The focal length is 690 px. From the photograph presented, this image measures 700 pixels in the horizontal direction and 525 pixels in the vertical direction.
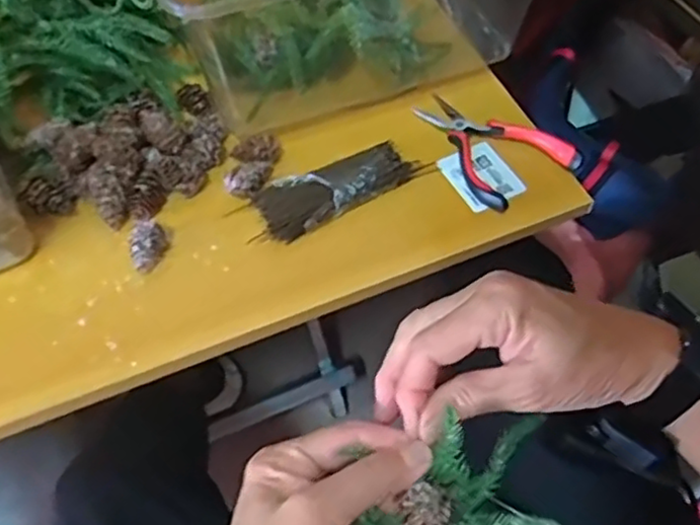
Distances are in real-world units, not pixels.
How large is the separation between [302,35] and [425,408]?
1.175ft

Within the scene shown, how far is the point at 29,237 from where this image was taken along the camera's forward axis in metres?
0.497

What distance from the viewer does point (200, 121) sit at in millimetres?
554

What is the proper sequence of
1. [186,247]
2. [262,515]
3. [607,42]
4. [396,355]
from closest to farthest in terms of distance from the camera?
1. [262,515]
2. [396,355]
3. [186,247]
4. [607,42]

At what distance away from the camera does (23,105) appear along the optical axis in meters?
0.565

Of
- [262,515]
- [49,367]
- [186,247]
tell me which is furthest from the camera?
[186,247]

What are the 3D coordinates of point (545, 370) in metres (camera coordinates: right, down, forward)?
(0.089, 0.049, 0.305)

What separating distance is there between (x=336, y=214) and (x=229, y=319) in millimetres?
107

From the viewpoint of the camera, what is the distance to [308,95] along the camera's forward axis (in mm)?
591

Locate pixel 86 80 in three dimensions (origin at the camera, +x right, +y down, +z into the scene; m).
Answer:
(-0.196, -0.138, 0.550)

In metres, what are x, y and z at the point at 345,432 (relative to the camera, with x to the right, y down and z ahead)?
(-0.001, 0.080, 0.327)

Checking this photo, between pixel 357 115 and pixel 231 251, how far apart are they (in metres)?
0.178

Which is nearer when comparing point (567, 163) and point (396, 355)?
point (396, 355)

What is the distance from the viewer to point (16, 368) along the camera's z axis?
456 mm

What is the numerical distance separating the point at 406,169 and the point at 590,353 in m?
0.252

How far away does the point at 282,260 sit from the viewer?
49.3cm

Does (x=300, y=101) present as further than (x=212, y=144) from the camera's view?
Yes

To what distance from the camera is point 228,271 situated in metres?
0.488

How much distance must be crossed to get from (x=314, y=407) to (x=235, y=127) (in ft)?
1.709

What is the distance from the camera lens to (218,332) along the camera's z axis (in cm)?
46.7

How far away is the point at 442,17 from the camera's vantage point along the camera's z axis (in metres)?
0.630

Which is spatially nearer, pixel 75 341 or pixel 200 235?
pixel 75 341

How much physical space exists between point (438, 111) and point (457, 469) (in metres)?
0.339
